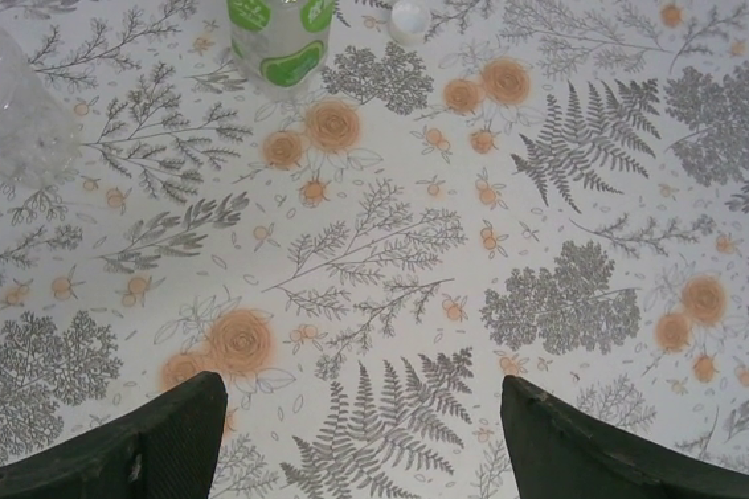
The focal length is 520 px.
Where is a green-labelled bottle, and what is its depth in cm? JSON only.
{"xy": [278, 32], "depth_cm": 30.3}
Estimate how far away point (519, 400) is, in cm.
13.1
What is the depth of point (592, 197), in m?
0.411
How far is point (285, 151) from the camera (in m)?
0.375
